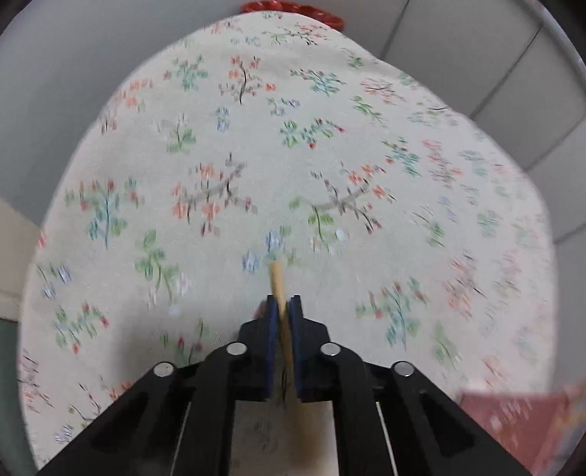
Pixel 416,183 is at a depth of 0.182 metres.
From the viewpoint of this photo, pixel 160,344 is 0.105 metres away.
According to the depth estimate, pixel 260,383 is 0.064 metres from the camera.
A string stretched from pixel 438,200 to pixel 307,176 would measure 0.124 metres.
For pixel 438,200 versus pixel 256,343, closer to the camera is pixel 256,343.
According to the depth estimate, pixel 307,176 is 0.159 metres from the camera.
